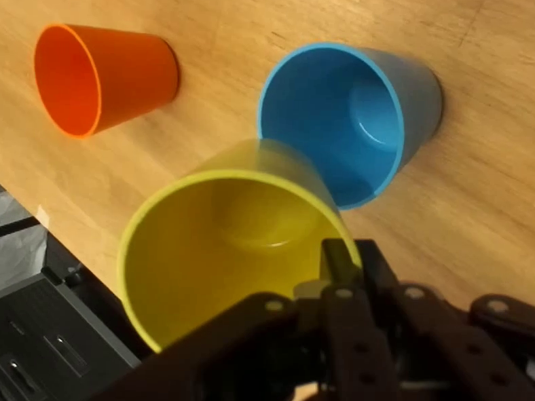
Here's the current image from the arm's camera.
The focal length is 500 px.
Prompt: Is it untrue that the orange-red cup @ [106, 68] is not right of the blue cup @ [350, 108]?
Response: no

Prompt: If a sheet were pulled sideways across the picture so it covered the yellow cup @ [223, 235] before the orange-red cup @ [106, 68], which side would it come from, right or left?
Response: right

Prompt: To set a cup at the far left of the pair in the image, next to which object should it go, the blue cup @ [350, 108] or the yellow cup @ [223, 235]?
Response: the yellow cup

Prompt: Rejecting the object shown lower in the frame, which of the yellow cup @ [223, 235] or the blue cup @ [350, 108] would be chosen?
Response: the blue cup

